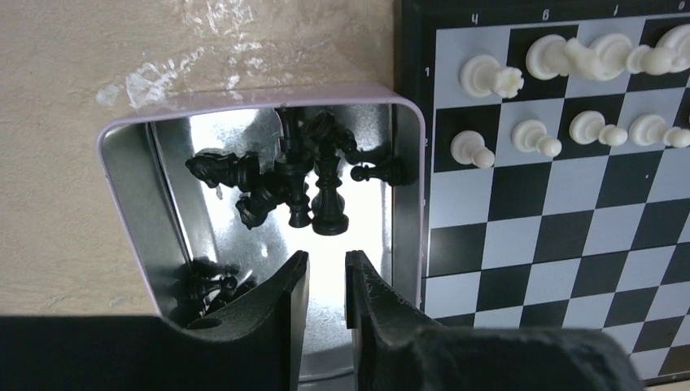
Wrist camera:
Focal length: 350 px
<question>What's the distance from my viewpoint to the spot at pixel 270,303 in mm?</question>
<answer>86</answer>
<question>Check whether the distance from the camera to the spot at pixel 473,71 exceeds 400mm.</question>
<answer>No</answer>
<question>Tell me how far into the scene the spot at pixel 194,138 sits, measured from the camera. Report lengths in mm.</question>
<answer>163</answer>
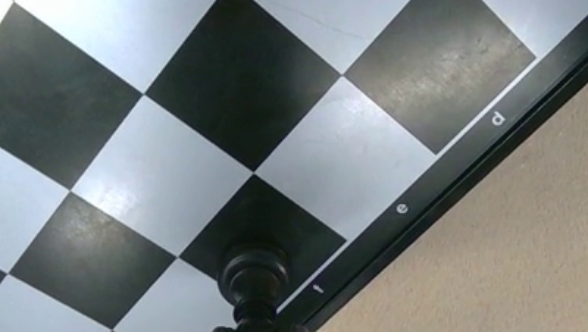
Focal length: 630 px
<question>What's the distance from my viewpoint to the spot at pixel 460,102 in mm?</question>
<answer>149</answer>
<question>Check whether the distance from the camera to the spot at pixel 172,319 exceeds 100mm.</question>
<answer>Yes</answer>
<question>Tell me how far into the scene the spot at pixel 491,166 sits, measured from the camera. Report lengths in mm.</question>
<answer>158</answer>
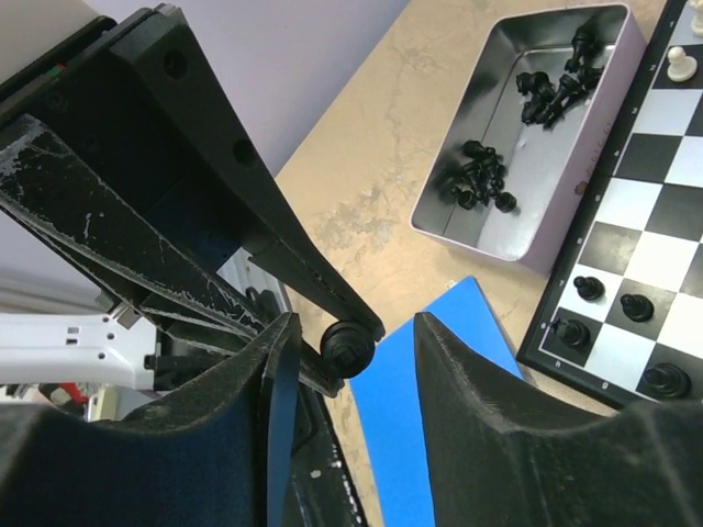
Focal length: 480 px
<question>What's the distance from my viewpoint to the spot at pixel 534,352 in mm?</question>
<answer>324</answer>
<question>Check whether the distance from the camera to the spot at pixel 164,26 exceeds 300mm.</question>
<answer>No</answer>
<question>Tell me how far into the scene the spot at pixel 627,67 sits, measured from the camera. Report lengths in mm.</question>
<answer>319</answer>
